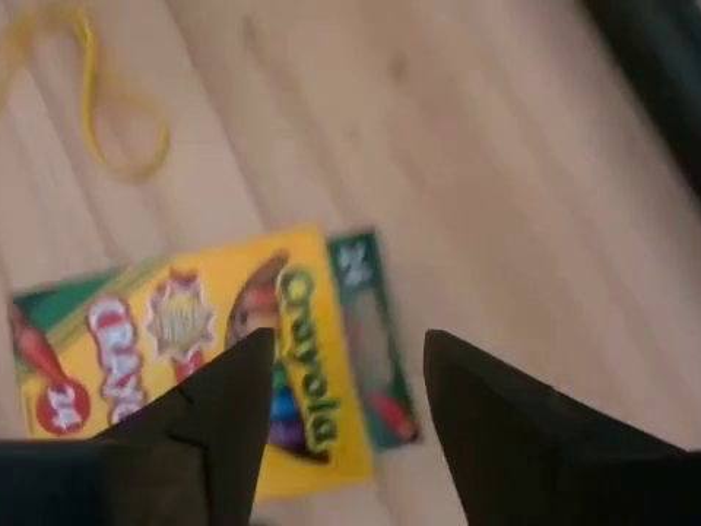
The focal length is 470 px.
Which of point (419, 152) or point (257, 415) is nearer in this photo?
point (257, 415)

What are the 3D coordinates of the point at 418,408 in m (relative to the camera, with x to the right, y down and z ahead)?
(0.021, 0.047, 0.153)

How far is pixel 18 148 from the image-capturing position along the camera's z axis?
166 millimetres

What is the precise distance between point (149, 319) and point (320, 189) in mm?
71

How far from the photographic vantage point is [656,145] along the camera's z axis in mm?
163

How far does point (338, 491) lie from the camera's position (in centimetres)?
15.0

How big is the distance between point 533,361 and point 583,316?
2.2 centimetres

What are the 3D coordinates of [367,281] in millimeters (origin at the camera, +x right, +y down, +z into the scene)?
(5, 6, 158)

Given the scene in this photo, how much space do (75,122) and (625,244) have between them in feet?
0.65

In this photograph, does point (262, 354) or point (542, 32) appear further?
point (542, 32)

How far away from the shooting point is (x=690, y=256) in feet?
0.52

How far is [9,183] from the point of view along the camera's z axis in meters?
0.16

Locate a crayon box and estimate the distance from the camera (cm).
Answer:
[177,319], 12.8 cm

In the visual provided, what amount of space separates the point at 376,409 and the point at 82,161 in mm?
136

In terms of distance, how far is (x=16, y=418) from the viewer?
0.505 ft

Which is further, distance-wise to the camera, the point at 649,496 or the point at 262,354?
the point at 262,354

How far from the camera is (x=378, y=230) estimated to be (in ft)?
0.53

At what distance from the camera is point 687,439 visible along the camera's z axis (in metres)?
0.15
